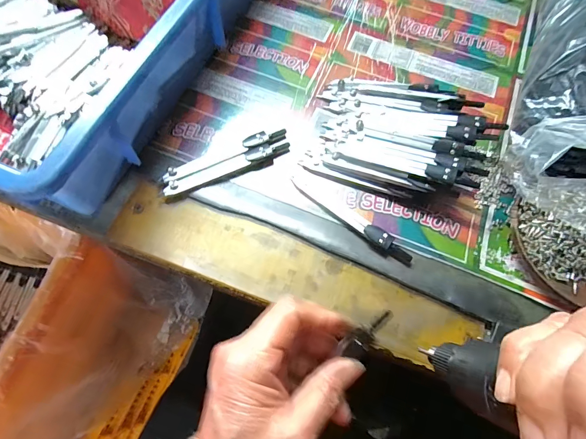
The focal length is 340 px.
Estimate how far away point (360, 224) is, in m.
0.268
